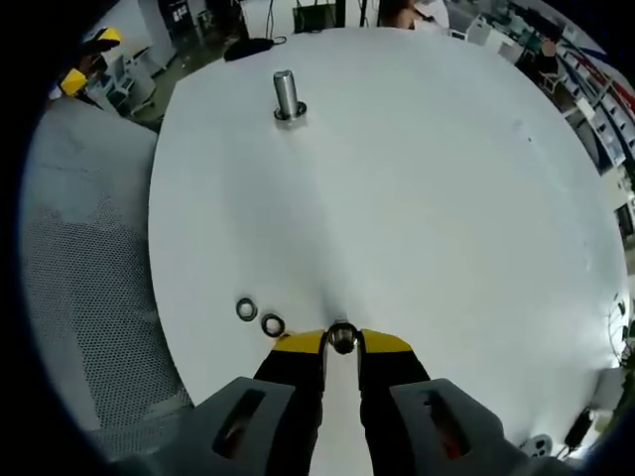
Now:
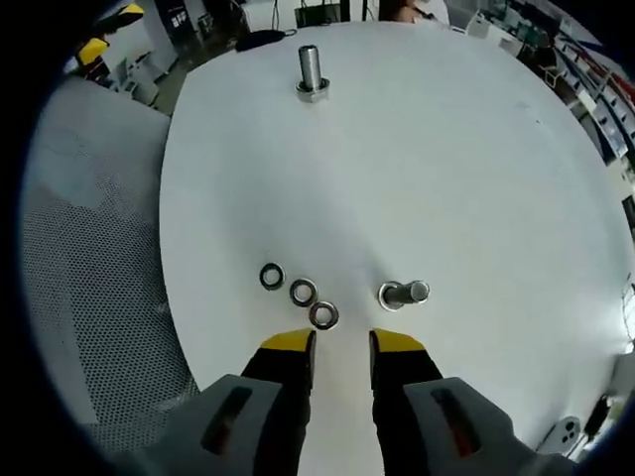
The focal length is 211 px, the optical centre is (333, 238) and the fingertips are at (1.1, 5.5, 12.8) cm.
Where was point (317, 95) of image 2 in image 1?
[294, 123]
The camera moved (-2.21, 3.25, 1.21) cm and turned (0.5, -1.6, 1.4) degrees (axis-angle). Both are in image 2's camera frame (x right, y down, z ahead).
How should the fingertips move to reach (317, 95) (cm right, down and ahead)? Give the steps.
Same point in image 1: (294, 123)
Lens distortion: too large to triangulate
Estimated depth ≈ 18.6 cm
Right of the camera ≈ -1.7 cm
Down from the camera ≈ -15.2 cm
Offset = (right, down, depth) - fingertips = (-1.7, -15.2, 18.6) - (1.1, 5.5, 12.8) = (-2.8, -20.7, 5.8) cm
If I closed now, would that point be between the fingertips? no
